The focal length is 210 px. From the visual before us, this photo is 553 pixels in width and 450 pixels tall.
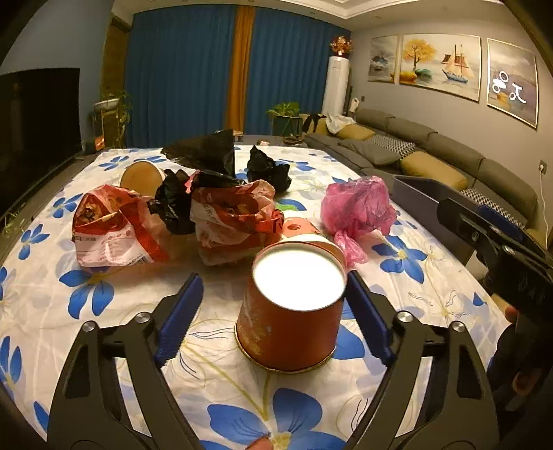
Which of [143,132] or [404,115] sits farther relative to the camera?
[143,132]

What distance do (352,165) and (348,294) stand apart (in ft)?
5.92

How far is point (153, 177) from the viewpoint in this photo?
219mm

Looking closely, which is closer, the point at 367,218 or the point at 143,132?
the point at 367,218

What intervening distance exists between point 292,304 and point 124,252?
0.594ft

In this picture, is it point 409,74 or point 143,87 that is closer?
point 409,74

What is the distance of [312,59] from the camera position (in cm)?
269.6

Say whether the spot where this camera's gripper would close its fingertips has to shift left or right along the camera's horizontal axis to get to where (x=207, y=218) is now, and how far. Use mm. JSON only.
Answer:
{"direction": "left", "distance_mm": 57}

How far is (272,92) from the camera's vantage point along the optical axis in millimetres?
2915

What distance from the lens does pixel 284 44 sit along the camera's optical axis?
247.7 cm

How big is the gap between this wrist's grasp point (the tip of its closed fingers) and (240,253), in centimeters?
6.2

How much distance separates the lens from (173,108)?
2.60 m

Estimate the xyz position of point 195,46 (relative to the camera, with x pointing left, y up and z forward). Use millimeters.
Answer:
(1167, 2572, 2160)

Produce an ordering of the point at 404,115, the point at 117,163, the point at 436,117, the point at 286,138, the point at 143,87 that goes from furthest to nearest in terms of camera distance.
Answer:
1. the point at 143,87
2. the point at 404,115
3. the point at 436,117
4. the point at 286,138
5. the point at 117,163

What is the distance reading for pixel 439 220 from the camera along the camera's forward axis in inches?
4.29

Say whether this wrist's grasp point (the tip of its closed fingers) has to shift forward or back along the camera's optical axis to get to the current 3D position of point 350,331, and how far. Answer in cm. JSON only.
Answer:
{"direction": "forward", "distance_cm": 3.2}

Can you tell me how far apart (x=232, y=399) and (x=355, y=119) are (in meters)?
3.36

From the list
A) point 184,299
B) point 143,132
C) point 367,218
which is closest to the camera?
point 184,299

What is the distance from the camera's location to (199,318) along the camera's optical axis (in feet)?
0.52

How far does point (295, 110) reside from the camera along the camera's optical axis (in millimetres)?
1434

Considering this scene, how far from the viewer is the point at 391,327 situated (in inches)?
2.48

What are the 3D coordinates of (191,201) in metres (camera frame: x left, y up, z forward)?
(0.076, 0.017, 0.185)

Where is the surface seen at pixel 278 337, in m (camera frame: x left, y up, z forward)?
(-0.003, -0.063, 0.102)

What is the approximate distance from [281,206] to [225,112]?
3133 millimetres

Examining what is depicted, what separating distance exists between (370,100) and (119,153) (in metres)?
3.25

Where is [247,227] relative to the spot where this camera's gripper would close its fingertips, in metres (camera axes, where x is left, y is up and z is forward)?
(0.021, 0.029, 0.041)

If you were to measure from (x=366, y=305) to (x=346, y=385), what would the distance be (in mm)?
100
